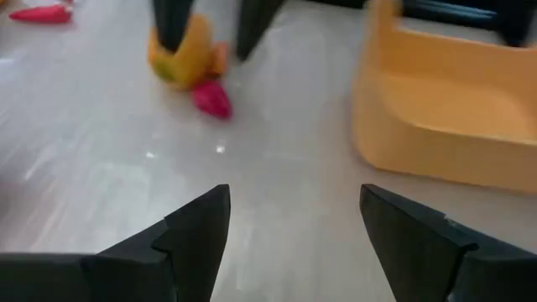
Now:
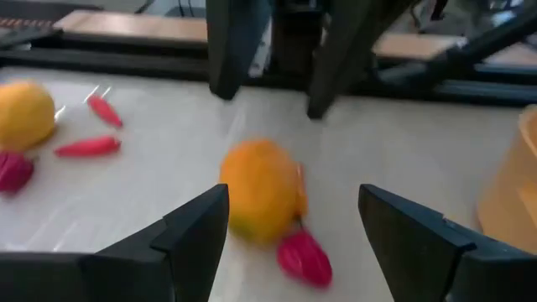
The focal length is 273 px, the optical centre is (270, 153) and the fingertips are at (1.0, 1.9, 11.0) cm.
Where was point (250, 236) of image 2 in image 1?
[172, 79]
